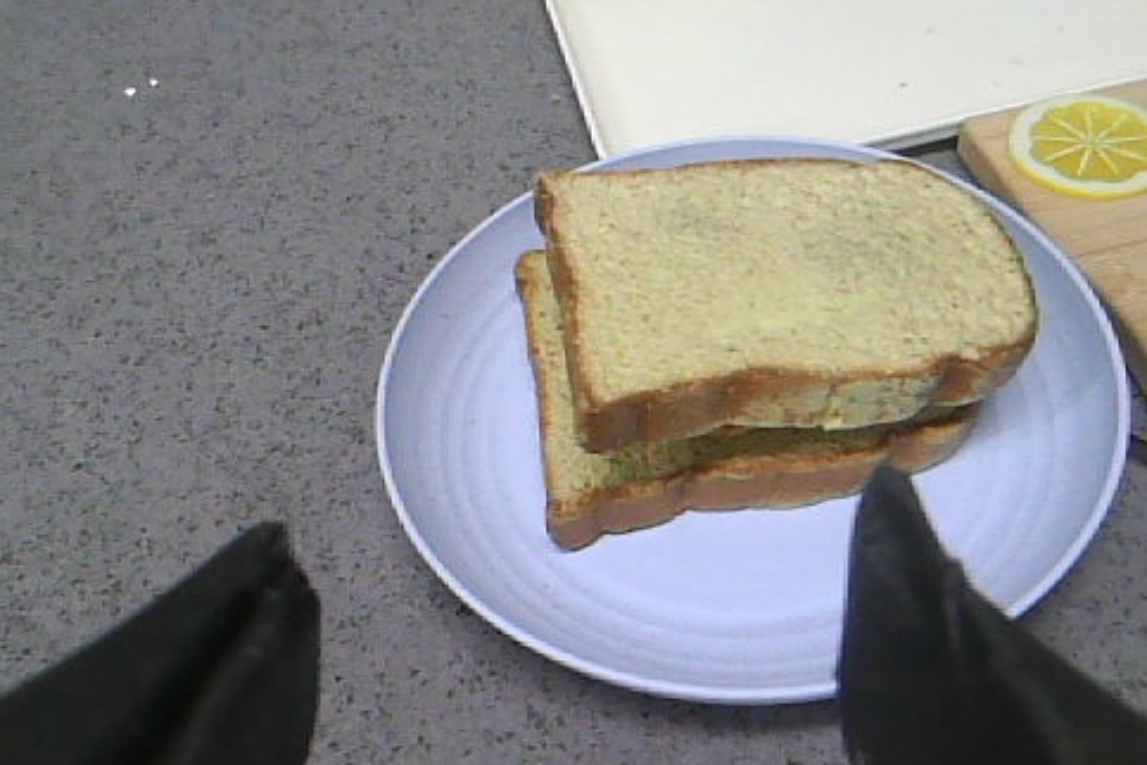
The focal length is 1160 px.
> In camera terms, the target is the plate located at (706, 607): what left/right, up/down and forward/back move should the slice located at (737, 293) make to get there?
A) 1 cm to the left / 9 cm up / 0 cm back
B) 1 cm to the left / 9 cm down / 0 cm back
B
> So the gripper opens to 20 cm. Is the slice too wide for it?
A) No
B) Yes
A
